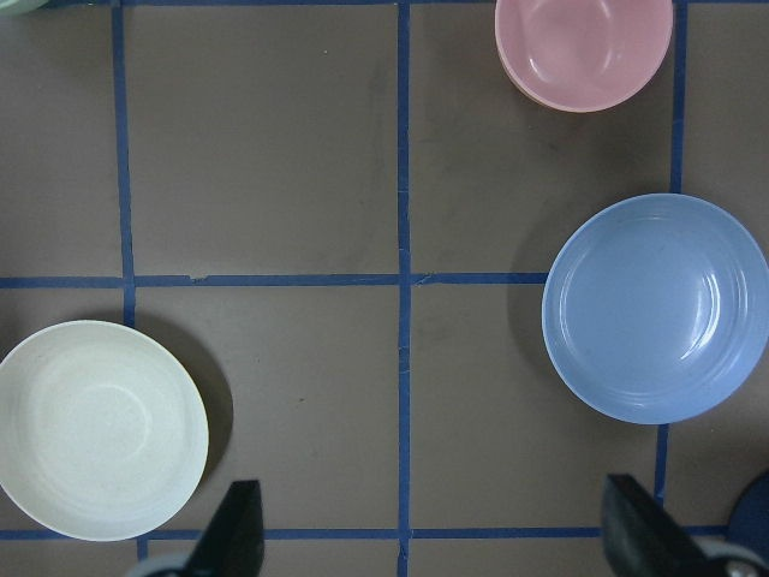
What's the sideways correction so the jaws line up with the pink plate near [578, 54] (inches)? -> right 5.9 in
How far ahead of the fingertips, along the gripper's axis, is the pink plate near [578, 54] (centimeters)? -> 33.8 cm
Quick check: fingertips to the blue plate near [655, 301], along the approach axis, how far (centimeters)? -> 34.2 cm
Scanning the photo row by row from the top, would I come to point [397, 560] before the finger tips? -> no
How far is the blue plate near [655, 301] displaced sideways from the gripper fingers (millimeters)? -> right 226 mm
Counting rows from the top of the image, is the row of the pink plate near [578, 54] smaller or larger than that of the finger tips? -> smaller
